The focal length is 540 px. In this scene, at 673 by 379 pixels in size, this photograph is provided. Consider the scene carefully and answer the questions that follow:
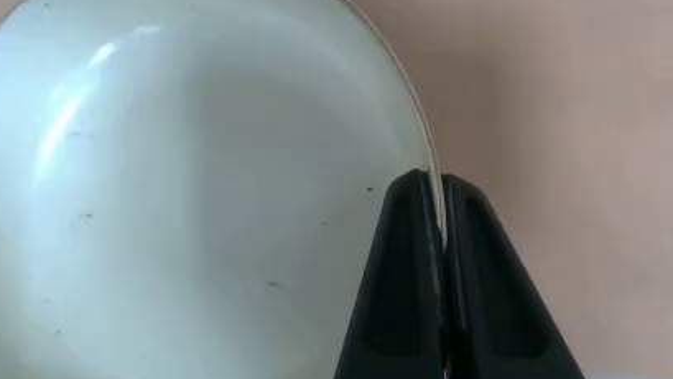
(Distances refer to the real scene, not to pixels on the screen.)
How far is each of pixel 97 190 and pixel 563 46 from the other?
0.168 meters

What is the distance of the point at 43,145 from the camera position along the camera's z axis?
7.35 inches

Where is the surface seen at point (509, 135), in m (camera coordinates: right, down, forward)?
(0.065, -0.020, 0.197)

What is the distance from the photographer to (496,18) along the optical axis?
0.202m

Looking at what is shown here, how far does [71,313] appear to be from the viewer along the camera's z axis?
7.19 inches

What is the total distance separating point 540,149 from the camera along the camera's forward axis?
0.193 meters

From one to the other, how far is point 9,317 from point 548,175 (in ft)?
0.605

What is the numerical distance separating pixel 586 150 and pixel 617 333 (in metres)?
0.065

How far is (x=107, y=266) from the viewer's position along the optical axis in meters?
0.183

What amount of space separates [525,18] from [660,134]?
0.064 metres

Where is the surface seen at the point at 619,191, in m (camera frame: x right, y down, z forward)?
(0.100, 0.001, 0.182)

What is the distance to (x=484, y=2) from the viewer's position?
0.669 feet

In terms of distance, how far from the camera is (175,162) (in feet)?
0.583

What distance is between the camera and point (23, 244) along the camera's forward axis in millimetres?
185

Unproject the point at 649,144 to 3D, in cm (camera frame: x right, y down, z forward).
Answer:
(11.0, -1.6, 18.0)

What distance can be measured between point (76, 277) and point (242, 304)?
2.22 inches

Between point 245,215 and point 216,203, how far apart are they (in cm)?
1.1

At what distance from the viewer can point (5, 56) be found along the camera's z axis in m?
0.175
